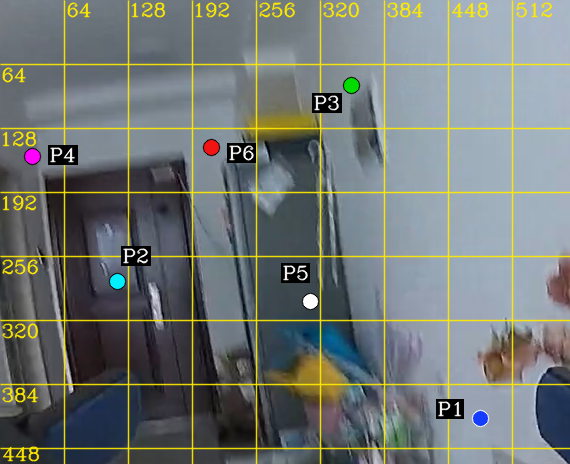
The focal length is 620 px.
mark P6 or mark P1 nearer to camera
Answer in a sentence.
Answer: I'd say mark P1.
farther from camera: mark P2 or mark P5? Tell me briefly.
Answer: Farther: mark P2
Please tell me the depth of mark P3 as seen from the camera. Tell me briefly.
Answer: Approximately 2.75m.
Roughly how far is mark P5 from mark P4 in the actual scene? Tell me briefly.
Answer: Just about 2.65m.
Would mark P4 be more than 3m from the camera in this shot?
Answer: Yes
